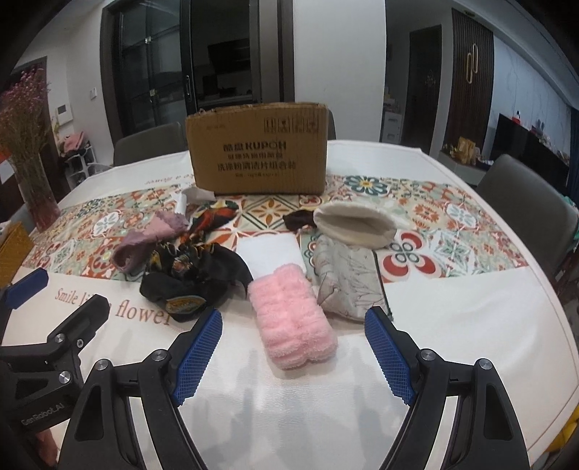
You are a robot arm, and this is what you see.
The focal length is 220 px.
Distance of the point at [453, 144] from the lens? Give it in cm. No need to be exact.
189 centimeters
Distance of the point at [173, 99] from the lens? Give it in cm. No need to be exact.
124 centimeters
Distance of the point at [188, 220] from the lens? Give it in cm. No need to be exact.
34 centimeters
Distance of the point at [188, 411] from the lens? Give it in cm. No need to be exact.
14 centimeters
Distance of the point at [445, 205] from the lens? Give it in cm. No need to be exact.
37 centimeters
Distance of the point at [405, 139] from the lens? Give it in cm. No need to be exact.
292 centimeters
